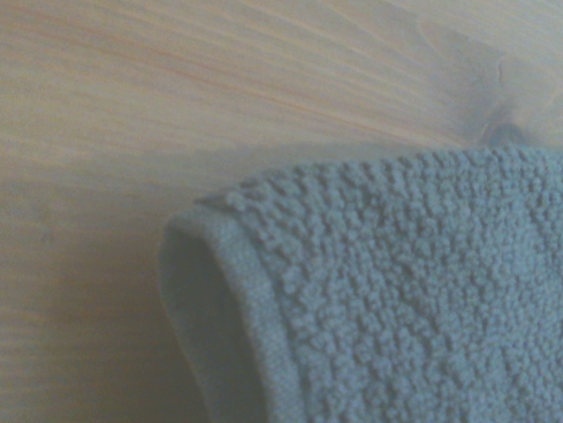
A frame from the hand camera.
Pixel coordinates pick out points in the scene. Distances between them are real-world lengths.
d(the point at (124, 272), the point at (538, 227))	10.5 cm
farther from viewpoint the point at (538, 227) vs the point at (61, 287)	The point at (538, 227)
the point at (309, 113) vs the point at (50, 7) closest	The point at (50, 7)
